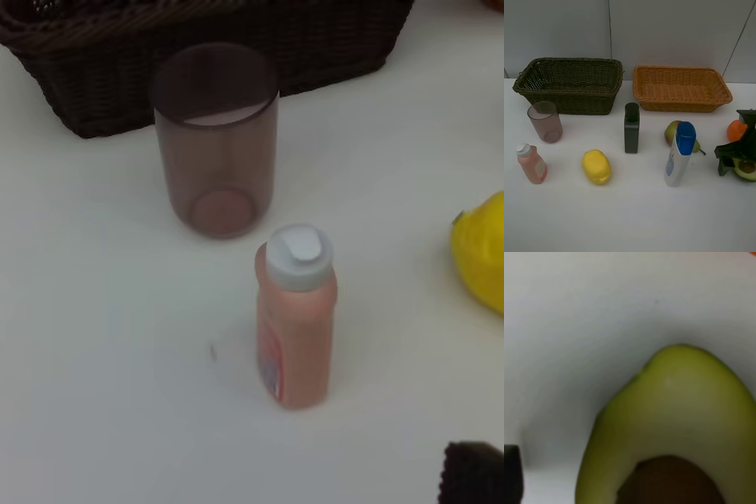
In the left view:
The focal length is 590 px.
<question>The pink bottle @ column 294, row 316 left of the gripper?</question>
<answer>no</answer>
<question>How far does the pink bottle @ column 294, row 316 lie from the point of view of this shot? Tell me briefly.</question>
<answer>Measured from the camera, the pink bottle @ column 294, row 316 is 10.5 in away.</answer>
